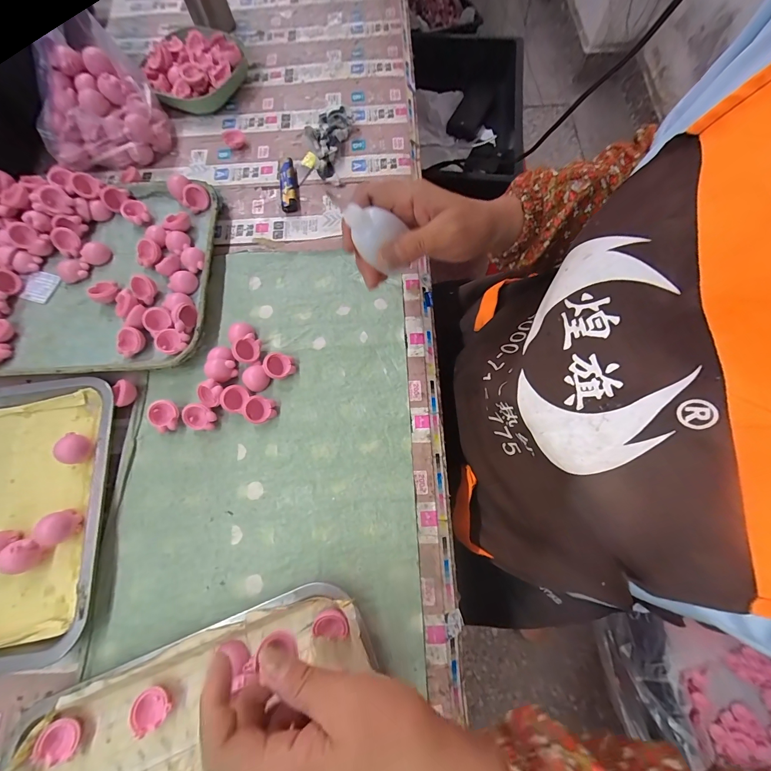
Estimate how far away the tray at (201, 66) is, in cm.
44.8
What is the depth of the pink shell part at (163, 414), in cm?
34.6
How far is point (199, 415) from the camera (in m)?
0.336
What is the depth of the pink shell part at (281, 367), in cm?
36.1
